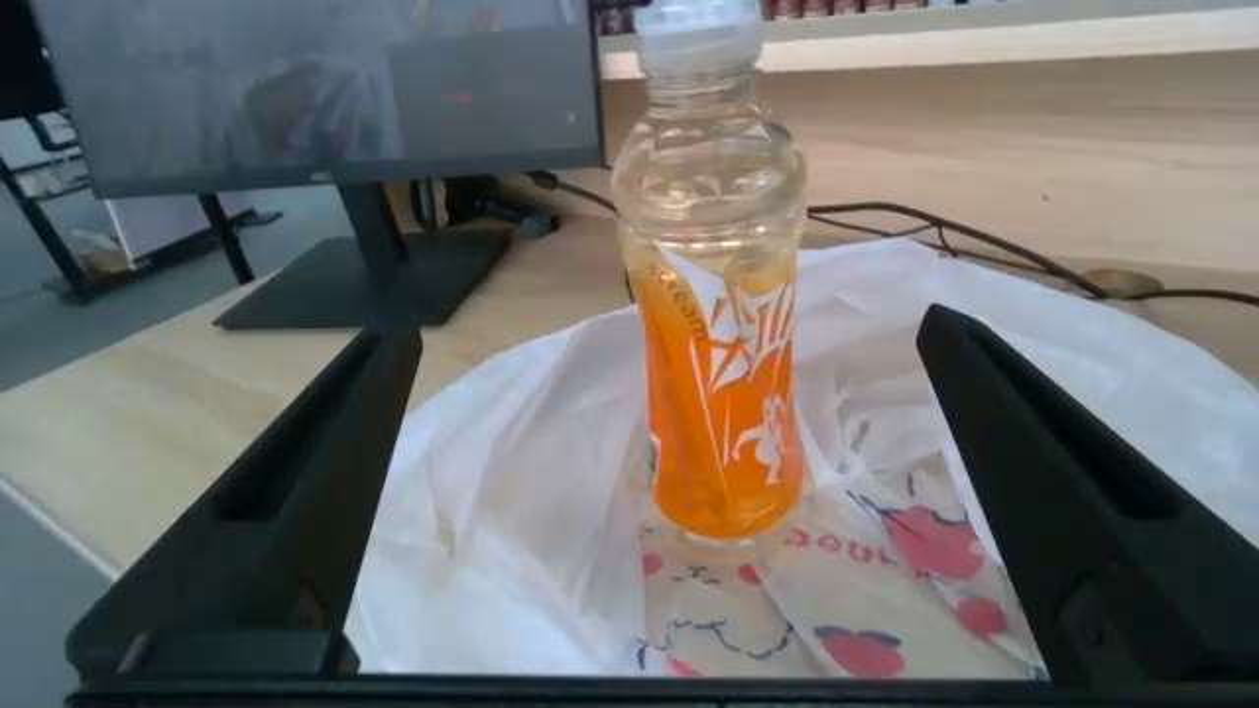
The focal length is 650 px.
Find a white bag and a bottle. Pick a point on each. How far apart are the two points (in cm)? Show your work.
White bag: pixel (532, 577), depth: about 25.3 cm
Bottle: pixel (711, 164), depth: about 20.1 cm
Gap in the image plane: about 16.0 cm
Depth gap = 25.3 - 20.1 = 5.2 cm
Straight-line distance = sqrt(gap in the image plane^2 + depth gap^2) = sqrt(16.0^2 + 5.2^2) = 16.8 cm
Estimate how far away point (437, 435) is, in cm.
26.5
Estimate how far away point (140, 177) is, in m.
0.565
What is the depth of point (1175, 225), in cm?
43.9
